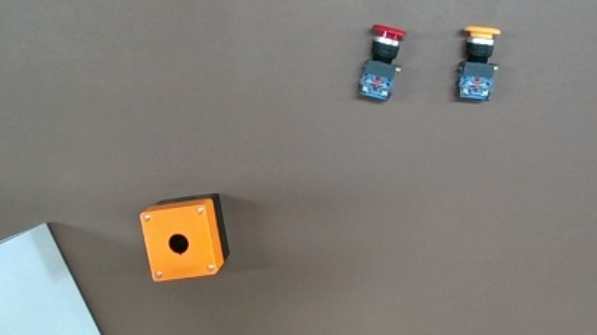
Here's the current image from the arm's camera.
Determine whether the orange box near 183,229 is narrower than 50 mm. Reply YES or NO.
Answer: NO
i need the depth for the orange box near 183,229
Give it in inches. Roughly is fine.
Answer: 24
